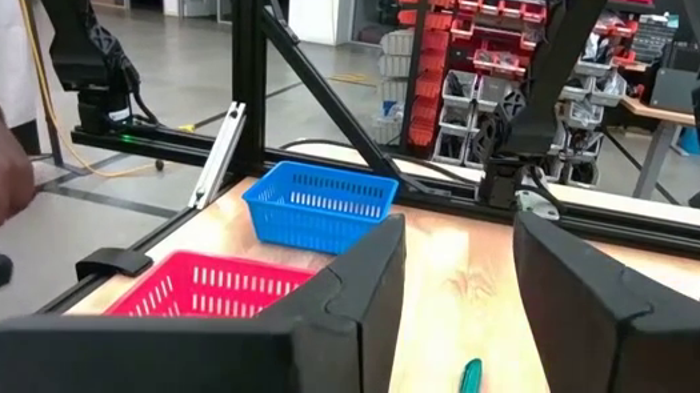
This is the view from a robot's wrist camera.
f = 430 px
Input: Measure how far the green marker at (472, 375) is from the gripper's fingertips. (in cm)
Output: 27.1 cm
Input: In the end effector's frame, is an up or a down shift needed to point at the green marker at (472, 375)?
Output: down
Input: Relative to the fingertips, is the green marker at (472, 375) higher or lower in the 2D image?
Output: lower
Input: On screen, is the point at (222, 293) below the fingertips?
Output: yes
